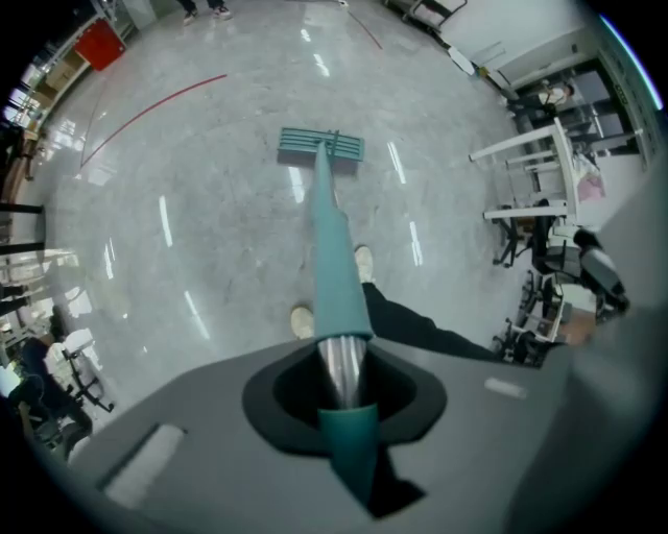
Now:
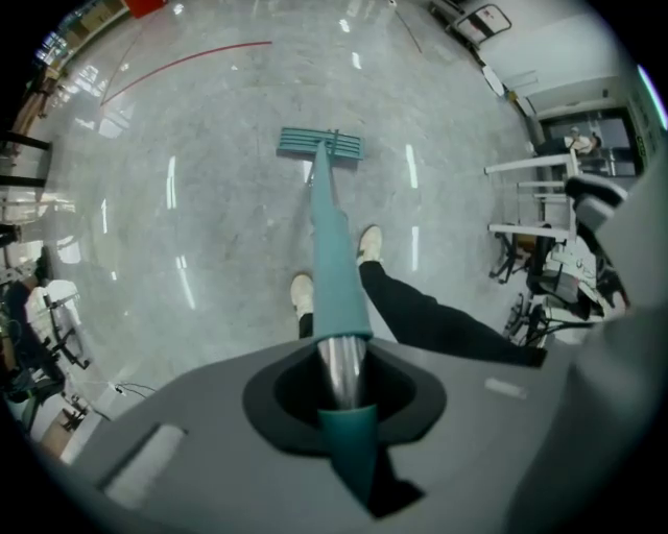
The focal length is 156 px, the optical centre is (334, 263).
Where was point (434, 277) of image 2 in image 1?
[435, 280]
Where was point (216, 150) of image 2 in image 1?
[194, 202]
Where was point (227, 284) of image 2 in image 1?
[231, 326]
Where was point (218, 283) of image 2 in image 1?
[223, 326]
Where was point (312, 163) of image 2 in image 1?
[288, 196]
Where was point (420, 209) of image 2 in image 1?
[407, 216]
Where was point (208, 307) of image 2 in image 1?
[218, 348]
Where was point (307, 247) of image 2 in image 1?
[299, 280]
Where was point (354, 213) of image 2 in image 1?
hidden
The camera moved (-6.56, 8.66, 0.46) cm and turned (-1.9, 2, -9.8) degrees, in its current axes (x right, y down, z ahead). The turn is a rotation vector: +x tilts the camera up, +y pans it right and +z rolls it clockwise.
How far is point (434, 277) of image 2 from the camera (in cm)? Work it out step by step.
Match in image 1: (435, 280)
Lens distortion: too large to triangulate
Estimated depth ≈ 87.5 cm
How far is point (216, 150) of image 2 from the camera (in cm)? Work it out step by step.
Match in image 1: (194, 202)
Lens distortion: too large to triangulate
Estimated depth ≈ 44.6 cm
